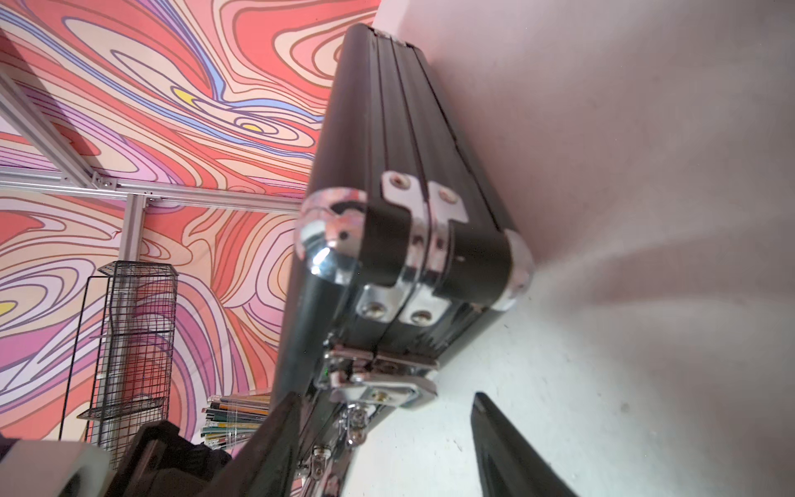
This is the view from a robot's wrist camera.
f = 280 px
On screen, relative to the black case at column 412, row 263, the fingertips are lower.
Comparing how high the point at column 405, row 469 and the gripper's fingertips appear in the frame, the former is lower.
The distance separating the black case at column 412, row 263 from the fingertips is 0.052 meters.
